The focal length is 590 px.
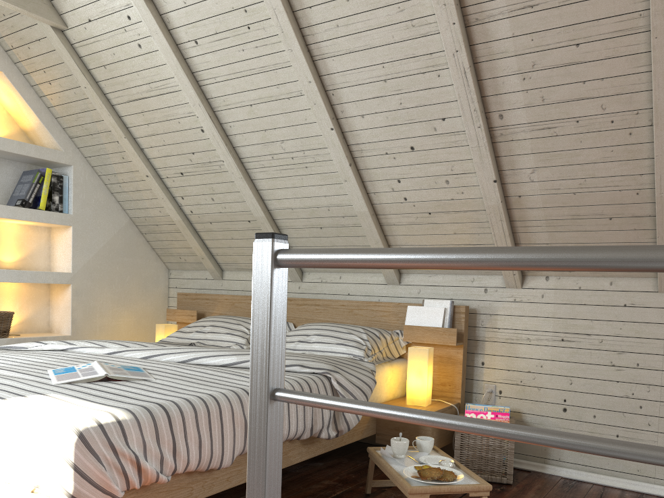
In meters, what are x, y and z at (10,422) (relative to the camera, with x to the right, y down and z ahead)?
(-0.76, 0.41, 1.37)

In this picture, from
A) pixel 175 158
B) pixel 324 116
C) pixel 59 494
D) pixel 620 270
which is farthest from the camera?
pixel 175 158

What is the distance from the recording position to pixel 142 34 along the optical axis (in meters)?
2.62

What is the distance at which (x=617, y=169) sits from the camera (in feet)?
6.92

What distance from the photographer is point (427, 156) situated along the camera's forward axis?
2.41m

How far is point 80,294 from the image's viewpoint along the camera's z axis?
132 inches

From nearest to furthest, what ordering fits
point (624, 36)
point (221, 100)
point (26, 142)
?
point (624, 36), point (221, 100), point (26, 142)

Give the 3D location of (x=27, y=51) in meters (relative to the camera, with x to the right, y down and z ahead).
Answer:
(-1.47, -0.94, 3.00)

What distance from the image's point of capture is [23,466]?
1.32 metres

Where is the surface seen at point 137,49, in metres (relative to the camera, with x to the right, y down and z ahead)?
(-0.84, -0.85, 2.69)

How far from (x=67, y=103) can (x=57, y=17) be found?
0.51 metres

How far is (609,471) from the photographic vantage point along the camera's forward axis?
7.71ft

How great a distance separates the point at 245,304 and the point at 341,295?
23.3 inches

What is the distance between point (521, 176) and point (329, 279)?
4.04 ft

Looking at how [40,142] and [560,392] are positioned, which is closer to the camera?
[560,392]

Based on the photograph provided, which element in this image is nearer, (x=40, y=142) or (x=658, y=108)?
(x=658, y=108)

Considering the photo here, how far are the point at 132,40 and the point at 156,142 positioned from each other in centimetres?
53

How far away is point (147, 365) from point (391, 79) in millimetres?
1351

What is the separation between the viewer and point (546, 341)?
2540mm

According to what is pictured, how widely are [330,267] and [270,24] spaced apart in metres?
1.85

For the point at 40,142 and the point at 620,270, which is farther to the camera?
the point at 40,142

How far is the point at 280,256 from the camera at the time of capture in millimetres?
724

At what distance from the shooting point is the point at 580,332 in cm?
247
